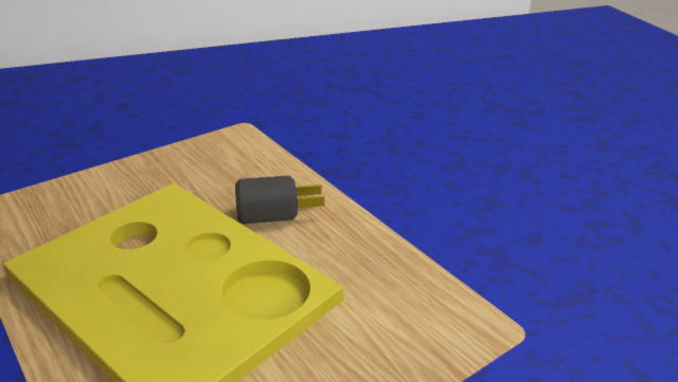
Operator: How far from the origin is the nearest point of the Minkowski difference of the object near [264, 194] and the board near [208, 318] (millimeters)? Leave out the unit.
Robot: 5
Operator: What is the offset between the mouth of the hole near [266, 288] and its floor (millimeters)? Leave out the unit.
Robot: 8
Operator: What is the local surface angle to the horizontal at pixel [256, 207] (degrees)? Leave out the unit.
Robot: 87
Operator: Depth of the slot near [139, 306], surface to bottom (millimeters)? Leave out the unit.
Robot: 3
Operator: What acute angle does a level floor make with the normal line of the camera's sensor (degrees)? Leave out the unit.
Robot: 33
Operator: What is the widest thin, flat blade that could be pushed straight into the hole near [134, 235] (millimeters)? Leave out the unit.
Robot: 25
